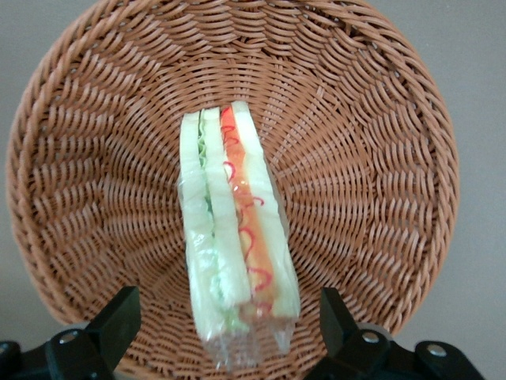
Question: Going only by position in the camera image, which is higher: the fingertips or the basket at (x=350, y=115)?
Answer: The basket at (x=350, y=115) is higher in the camera image.

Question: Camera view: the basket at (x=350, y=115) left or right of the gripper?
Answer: Easy: right.

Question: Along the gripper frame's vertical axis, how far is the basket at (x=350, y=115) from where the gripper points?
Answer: You'd move 9.9 cm up.

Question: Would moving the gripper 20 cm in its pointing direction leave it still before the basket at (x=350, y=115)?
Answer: no

